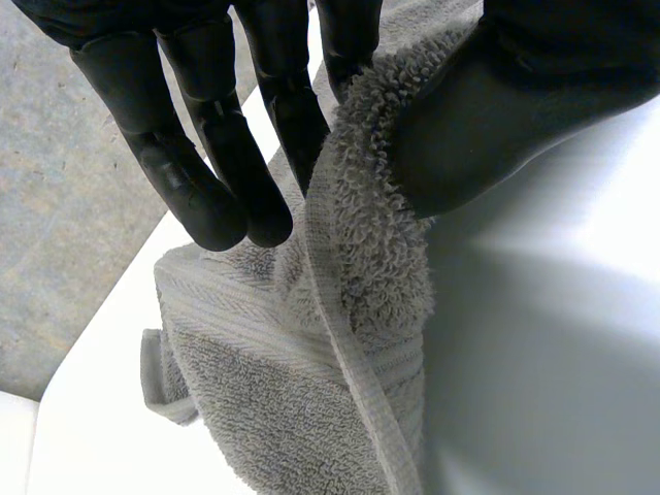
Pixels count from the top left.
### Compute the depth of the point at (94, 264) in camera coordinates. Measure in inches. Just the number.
23.9

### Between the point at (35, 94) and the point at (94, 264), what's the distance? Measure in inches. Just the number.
9.6

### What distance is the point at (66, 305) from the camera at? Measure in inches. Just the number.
23.6

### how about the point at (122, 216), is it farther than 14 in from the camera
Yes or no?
Yes.

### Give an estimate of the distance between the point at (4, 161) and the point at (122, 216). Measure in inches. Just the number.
6.1

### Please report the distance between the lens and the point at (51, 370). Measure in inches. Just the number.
23.6

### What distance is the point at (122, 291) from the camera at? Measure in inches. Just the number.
22.7

